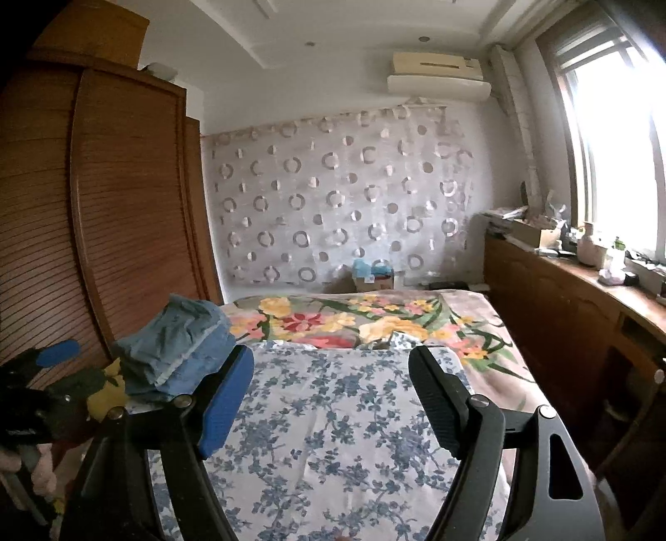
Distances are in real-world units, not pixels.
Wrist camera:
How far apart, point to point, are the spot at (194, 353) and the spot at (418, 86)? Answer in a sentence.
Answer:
The distance of the spot at (194, 353) from the spot at (418, 86) is about 2.23 meters.
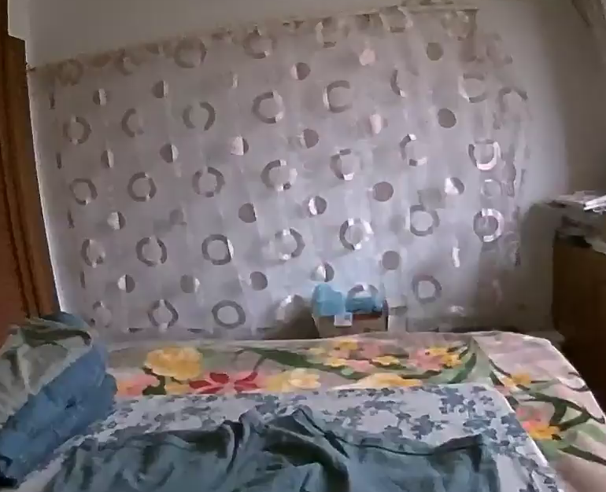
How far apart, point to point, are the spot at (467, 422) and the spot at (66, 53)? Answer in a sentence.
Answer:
The distance of the spot at (467, 422) from the spot at (66, 53) is about 2.64 meters.
